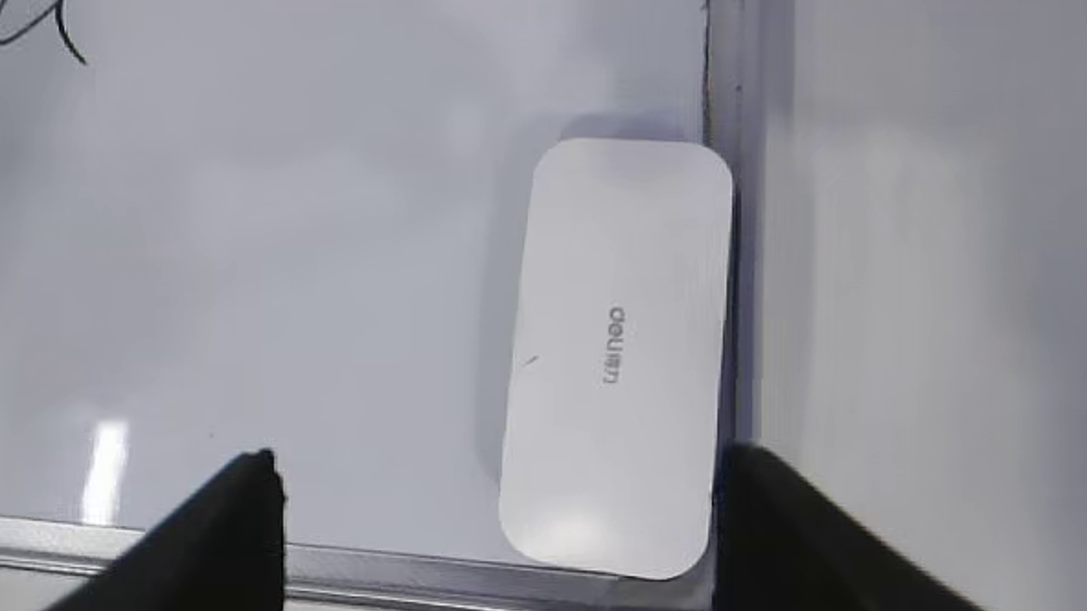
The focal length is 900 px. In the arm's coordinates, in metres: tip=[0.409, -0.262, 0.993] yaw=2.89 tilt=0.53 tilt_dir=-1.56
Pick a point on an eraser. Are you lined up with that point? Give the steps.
Eraser: at (618, 378)
Where the gripper would land: (560, 444)
Offset right in the picture: about 0.018 m
Offset up in the picture: about 0.020 m
Picture right, in the arm's axes = (cos(yaw), sin(yaw)) = (cos(2.89), sin(2.89)) = (-0.969, 0.249)
Picture up, in the arm's axes = (-sin(yaw), cos(yaw)) = (-0.249, -0.969)
Move = offset right * picture right + offset up * picture up = 0.018 * (-0.969, 0.249) + 0.020 * (-0.249, -0.969) = (-0.022, -0.015) m
New position = tip + move = (0.409, -0.262) + (-0.022, -0.015) = (0.387, -0.277) m
Length of the move = sqrt((-0.022)^2 + (-0.015)^2) = 0.027 m
Lined up (within 0.02 m)? 0.027 >= 0.02, so no
